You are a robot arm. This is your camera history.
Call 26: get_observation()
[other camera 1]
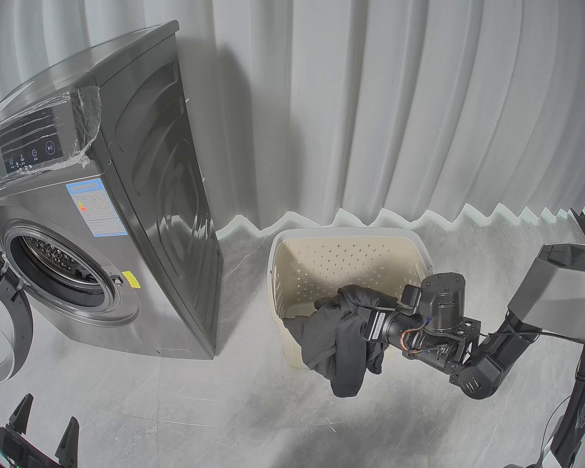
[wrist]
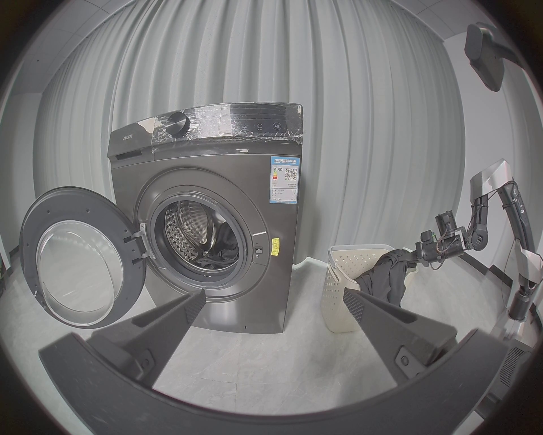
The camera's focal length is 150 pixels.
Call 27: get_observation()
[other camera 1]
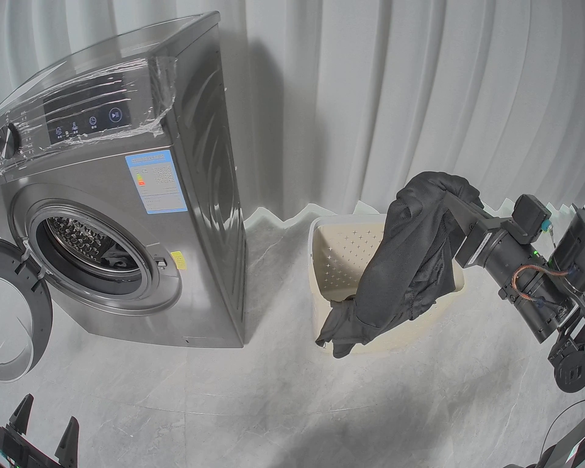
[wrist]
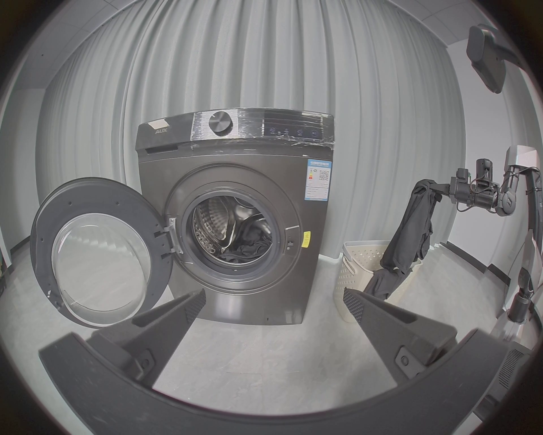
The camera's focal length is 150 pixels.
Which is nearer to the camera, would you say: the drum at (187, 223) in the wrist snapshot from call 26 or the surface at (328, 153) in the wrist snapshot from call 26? the drum at (187, 223) in the wrist snapshot from call 26
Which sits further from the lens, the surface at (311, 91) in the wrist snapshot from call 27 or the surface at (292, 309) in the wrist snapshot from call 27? the surface at (311, 91) in the wrist snapshot from call 27
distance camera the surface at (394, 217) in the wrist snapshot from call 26 988 millimeters
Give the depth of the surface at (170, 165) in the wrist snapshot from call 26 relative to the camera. 322 millimeters
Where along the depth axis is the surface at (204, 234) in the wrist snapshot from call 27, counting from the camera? 600 millimeters
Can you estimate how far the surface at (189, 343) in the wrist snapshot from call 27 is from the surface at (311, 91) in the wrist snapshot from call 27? 1526 millimeters
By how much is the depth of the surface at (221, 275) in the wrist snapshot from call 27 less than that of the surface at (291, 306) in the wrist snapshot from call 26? 227 millimeters
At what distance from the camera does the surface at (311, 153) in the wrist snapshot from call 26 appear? 816 millimeters
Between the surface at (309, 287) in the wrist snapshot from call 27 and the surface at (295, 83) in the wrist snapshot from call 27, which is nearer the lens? the surface at (309, 287) in the wrist snapshot from call 27
